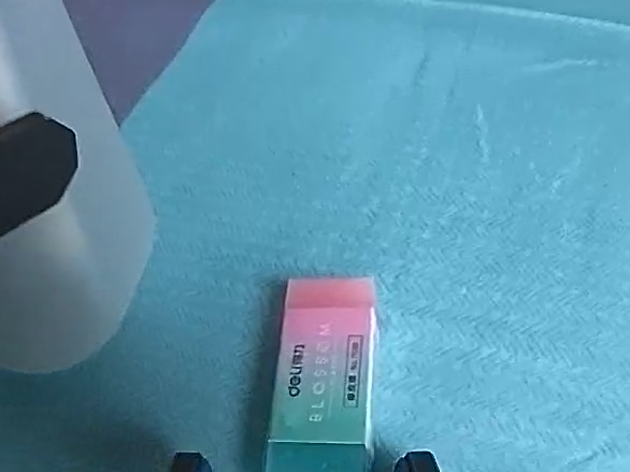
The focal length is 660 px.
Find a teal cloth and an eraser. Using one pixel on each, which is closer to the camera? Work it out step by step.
Teal cloth: pixel (580, 209), depth: about 15.6 cm
Eraser: pixel (324, 382), depth: about 13.1 cm
Depths: 13.1 < 15.6
Answer: eraser
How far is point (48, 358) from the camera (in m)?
0.15
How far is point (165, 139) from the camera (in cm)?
19.3
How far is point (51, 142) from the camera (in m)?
0.11
